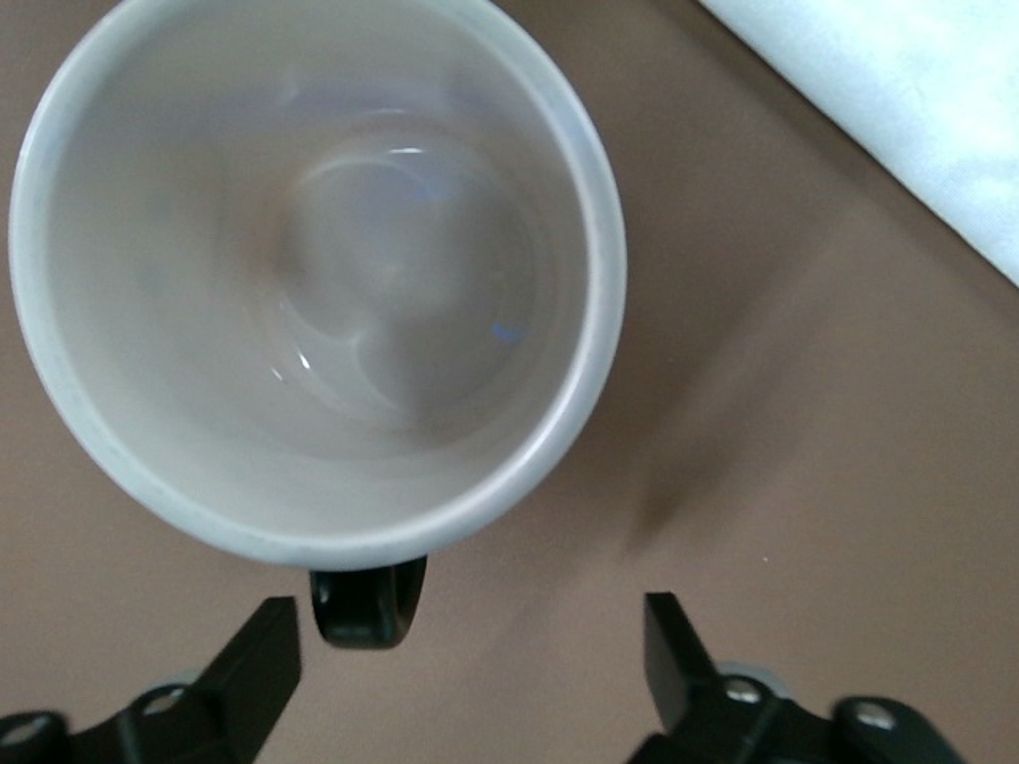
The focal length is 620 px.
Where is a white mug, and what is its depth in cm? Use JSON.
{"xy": [309, 271], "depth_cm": 17.5}
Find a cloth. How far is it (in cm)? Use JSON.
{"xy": [908, 113], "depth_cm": 17.4}
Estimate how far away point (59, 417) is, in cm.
18.1
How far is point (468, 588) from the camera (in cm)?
19.1
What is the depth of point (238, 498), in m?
0.102
